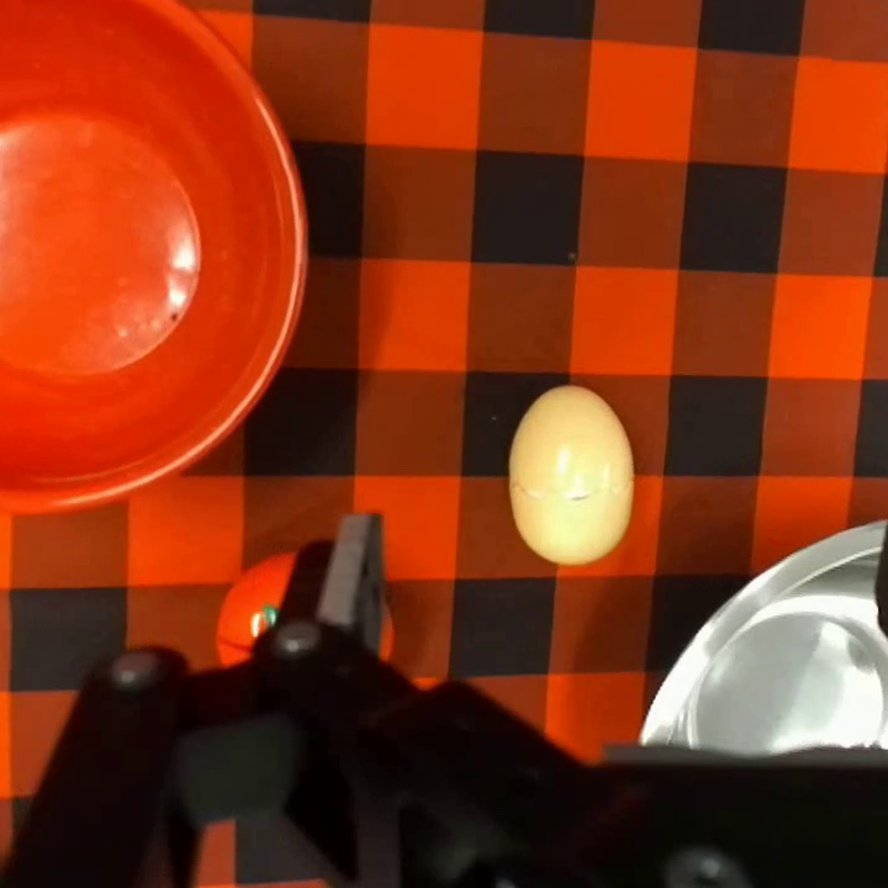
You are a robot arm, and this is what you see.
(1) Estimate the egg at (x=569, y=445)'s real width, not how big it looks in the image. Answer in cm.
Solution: 4 cm
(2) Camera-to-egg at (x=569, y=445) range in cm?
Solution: 31 cm
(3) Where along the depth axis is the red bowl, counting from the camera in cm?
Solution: 31 cm
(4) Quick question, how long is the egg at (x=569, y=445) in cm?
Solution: 6 cm
